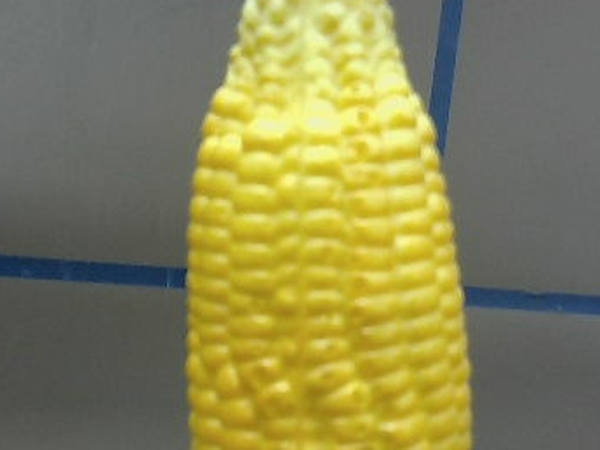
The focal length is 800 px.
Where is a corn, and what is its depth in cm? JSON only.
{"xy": [329, 367], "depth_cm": 12.0}
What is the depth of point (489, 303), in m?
0.389
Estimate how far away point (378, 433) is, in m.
0.122
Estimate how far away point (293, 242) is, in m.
0.119
